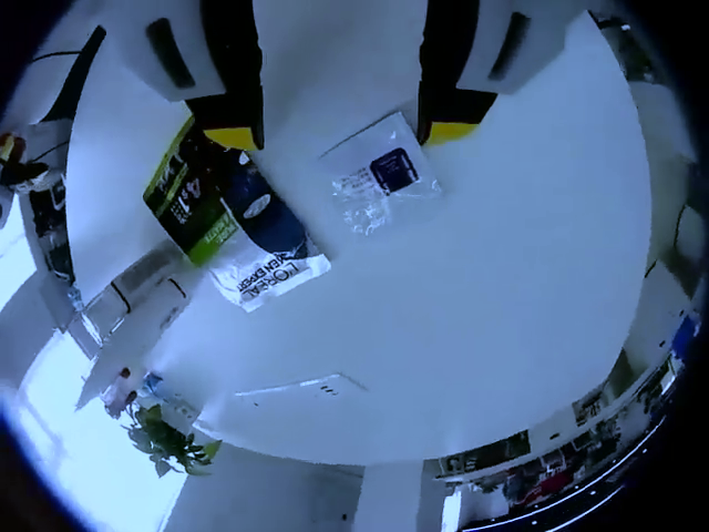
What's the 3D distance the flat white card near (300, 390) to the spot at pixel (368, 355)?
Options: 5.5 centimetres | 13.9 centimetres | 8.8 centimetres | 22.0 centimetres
13.9 centimetres

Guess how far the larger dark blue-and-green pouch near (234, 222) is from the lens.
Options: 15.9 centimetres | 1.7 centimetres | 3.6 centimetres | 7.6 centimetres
15.9 centimetres

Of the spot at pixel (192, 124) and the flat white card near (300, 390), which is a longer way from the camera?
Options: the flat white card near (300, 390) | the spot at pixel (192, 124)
the flat white card near (300, 390)

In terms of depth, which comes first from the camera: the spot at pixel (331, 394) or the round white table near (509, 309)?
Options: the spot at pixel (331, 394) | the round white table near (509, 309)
the round white table near (509, 309)

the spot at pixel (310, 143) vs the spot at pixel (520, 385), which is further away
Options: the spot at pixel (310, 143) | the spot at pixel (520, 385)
the spot at pixel (520, 385)

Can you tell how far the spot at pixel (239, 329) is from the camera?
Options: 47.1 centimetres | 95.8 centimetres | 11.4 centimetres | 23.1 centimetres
23.1 centimetres

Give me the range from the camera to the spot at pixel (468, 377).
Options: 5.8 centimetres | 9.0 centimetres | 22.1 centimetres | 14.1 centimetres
22.1 centimetres

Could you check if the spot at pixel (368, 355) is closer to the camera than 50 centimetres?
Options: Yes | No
Yes

